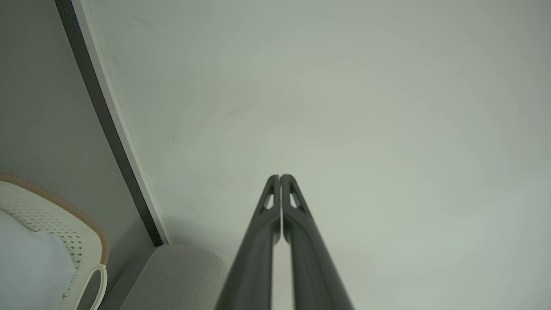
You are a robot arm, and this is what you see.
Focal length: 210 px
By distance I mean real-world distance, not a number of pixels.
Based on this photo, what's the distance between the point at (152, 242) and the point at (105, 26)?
Around 73.8 centimetres.
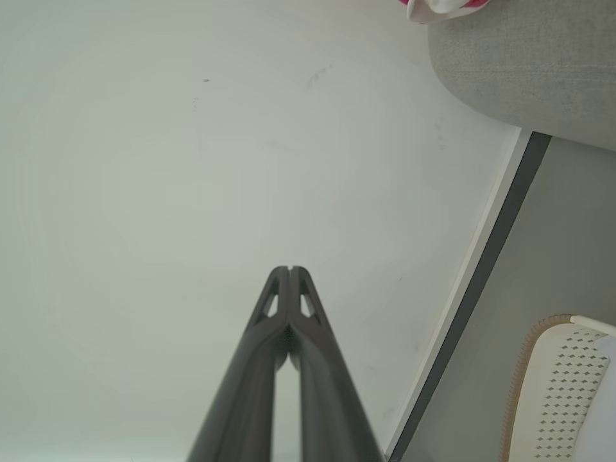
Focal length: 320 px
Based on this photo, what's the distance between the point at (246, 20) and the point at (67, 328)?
Around 69.4 centimetres.
